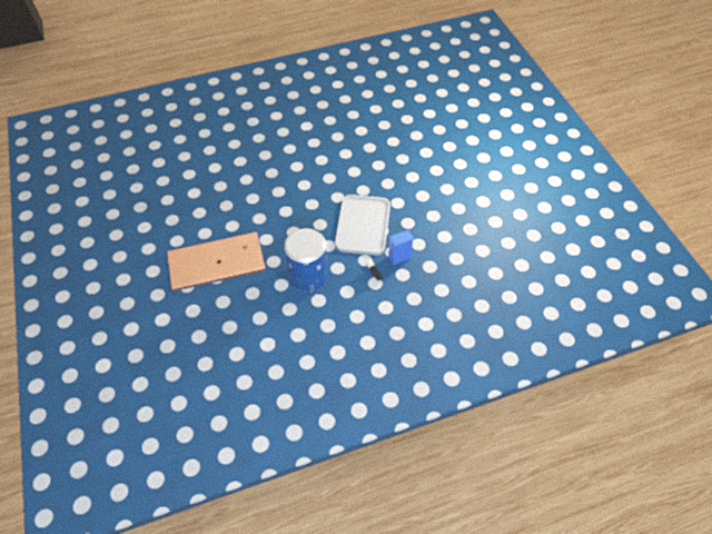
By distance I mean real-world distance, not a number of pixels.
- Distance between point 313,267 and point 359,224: 7.8 in
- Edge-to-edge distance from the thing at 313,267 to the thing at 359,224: 1.9 in
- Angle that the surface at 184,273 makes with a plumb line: 90 degrees
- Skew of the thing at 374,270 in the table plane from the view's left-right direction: 61 degrees
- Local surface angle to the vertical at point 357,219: 90 degrees
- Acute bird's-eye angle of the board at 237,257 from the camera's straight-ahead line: 75 degrees
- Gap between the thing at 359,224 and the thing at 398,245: 0.5 in
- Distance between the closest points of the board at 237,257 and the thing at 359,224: 5.8 in
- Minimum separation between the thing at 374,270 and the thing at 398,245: 1.3 in
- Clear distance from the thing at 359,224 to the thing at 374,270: 0.7 in
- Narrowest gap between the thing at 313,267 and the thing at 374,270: 3.0 in
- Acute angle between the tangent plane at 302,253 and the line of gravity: 88 degrees
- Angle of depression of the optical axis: 56 degrees
